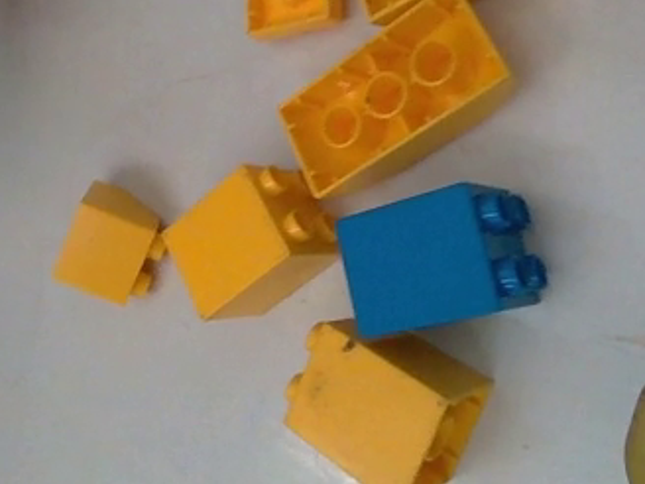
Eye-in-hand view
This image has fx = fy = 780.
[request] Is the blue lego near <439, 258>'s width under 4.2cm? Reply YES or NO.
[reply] YES.
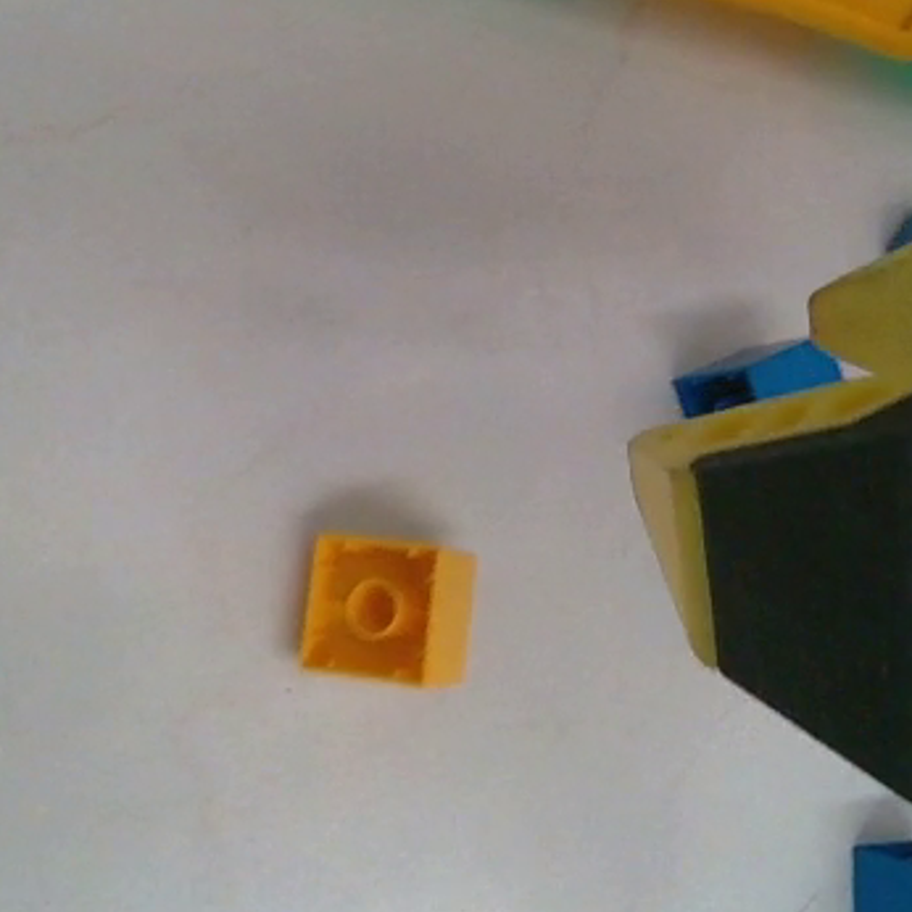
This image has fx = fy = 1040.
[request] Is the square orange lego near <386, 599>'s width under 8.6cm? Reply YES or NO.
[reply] YES.
